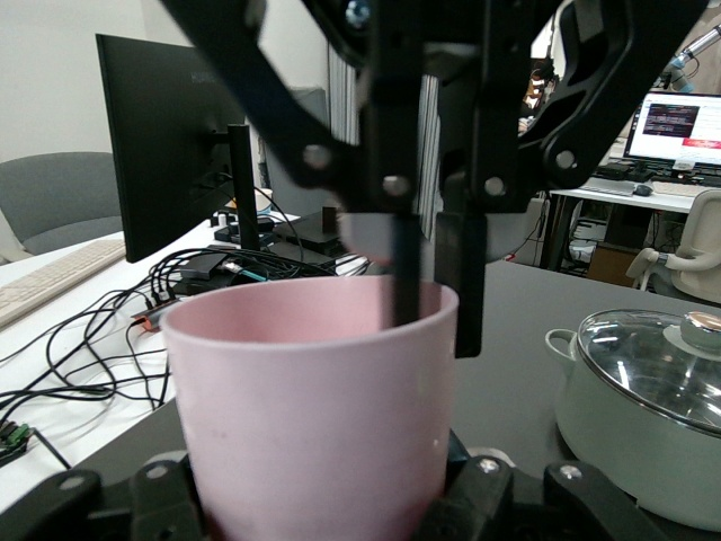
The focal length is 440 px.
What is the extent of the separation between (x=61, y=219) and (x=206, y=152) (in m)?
1.059

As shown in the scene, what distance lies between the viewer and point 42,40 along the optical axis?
1.846m

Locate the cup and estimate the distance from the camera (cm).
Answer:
[316,407], 7.9 cm

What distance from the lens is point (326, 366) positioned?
7.8 centimetres

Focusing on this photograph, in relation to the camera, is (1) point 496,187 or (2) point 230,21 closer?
(2) point 230,21

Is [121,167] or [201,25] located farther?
[121,167]

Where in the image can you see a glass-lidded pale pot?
(641, 416)

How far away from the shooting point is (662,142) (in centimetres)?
210.8

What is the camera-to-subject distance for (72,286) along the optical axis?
2.994ft

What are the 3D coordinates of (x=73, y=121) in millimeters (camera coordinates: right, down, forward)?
(-1354, -717, 2016)

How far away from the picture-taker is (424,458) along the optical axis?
94 millimetres

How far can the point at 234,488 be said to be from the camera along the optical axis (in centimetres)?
8.7

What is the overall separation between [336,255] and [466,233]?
0.942 metres

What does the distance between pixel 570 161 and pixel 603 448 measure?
46.3 cm

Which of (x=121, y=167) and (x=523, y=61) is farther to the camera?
(x=121, y=167)

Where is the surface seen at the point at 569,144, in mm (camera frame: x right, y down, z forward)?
(60, -38, 126)

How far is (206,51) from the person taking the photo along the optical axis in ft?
0.336

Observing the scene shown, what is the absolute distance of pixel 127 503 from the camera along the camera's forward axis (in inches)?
4.00

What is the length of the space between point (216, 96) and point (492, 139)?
34.57 inches
